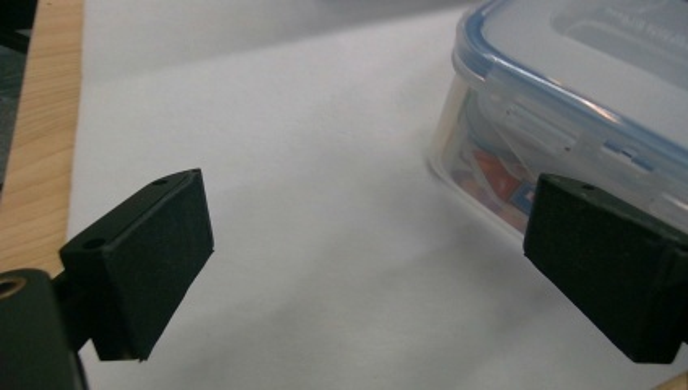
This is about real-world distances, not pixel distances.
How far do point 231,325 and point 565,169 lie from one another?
0.397ft

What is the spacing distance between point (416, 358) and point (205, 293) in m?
0.078

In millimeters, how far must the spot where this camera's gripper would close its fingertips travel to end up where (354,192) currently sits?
49

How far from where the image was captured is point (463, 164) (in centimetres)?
15.0

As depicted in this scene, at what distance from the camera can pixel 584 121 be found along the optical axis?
3.79 inches

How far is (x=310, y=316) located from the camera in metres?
0.126

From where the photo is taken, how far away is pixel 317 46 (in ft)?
0.698

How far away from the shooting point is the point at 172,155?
0.535 feet

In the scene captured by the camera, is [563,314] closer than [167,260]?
No

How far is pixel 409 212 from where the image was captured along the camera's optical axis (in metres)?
0.152

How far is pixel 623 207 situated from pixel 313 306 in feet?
0.316

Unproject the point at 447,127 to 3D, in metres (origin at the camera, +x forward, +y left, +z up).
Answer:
(0.148, -0.043, 0.028)

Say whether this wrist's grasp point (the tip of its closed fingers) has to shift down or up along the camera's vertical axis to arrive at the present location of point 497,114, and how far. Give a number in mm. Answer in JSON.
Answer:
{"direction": "up", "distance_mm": 21}

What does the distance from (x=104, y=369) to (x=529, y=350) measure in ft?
0.464

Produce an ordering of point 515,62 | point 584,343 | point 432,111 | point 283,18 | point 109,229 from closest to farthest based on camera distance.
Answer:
point 109,229 → point 515,62 → point 584,343 → point 432,111 → point 283,18

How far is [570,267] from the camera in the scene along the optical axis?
0.263ft

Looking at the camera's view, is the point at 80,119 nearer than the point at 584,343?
No

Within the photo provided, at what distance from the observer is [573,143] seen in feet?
0.331

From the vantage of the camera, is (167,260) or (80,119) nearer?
(167,260)

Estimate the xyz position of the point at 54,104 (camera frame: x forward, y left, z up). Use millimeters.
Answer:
(182, 151, 47)

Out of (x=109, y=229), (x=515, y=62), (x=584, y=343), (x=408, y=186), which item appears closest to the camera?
(x=109, y=229)

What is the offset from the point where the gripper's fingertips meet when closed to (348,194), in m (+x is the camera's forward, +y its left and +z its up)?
(0.048, 0.003, -0.004)

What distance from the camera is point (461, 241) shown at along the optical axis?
14.6cm

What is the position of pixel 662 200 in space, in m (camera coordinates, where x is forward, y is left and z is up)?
(0.092, -0.084, -0.001)

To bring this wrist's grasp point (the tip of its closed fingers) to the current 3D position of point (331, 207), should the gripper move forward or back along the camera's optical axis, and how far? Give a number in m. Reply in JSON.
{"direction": "forward", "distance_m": 0.044}

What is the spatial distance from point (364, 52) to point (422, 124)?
0.064 metres

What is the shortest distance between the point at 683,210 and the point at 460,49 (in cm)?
7.6
